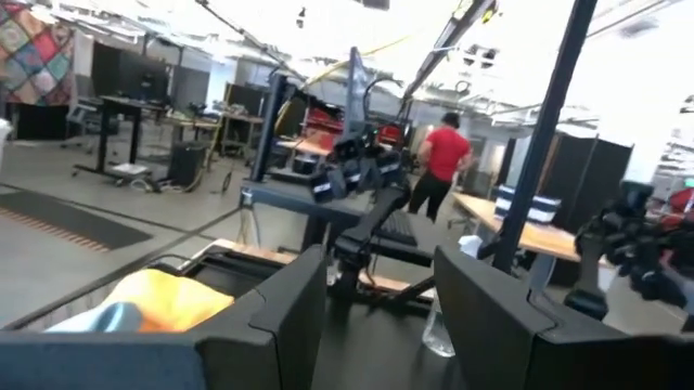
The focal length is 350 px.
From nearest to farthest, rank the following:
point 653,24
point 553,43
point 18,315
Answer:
point 18,315, point 653,24, point 553,43

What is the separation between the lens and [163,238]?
3119 millimetres

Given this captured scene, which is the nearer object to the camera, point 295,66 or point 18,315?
point 18,315

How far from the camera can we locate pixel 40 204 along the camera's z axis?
124.96 inches

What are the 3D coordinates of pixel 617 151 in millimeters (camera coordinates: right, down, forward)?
(2580, -457, 3357)

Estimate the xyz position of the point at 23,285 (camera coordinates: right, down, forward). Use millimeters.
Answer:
(-1921, 512, 2045)

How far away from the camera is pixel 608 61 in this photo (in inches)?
157.85

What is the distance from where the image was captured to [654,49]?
147.74 inches

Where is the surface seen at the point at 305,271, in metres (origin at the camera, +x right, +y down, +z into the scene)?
(-0.011, 0.018, 0.084)

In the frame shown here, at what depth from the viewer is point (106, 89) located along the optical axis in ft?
14.717

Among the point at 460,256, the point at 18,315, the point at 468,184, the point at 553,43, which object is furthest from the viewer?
the point at 468,184

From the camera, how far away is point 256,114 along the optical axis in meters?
5.927

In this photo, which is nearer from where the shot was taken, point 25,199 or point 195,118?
point 25,199

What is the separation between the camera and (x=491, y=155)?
17.798ft

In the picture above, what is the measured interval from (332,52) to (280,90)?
437.1 cm

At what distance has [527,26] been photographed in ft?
13.579

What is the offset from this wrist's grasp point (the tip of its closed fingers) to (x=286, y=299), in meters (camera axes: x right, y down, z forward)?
(-0.023, 0.001, -0.040)

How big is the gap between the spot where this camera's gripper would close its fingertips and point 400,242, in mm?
1186

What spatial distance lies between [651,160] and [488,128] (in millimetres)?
2089

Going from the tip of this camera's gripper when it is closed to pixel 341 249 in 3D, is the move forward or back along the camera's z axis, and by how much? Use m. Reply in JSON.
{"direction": "forward", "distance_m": 0.776}

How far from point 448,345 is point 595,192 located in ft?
11.142

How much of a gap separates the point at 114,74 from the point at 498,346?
548.7 centimetres

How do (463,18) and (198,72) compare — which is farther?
(198,72)

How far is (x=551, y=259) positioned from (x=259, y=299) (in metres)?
2.516

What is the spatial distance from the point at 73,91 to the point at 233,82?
233.6 centimetres

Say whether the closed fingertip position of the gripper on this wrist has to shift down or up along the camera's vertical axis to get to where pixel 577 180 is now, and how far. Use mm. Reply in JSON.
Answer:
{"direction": "up", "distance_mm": 191}

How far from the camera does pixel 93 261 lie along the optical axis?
8.141ft
